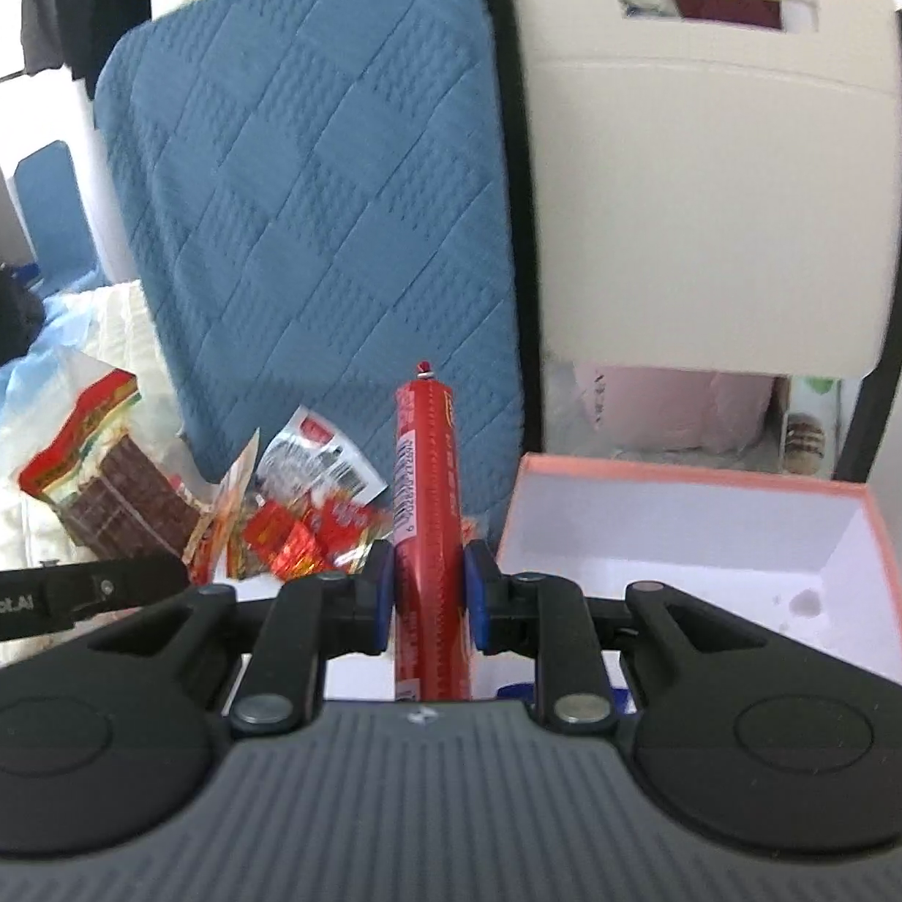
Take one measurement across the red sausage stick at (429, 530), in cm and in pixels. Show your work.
Real size ≈ 1.8 cm
Opposite edges: (393, 532), (461, 529)
Apparent size = √((461 − 393)² + (532 − 529)²) = 68 px
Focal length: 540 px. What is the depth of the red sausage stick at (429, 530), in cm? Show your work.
Distance = focal length × real size / apparent size = 540 × 1.8 / 68 = 14.3 cm
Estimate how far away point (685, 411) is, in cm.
98.3
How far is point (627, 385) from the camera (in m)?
0.994
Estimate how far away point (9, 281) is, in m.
0.621
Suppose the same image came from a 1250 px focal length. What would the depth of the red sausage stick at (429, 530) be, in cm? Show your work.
Distance = focal length × real size / apparent size = 1250 × 1.8 / 68 = 33.1 cm
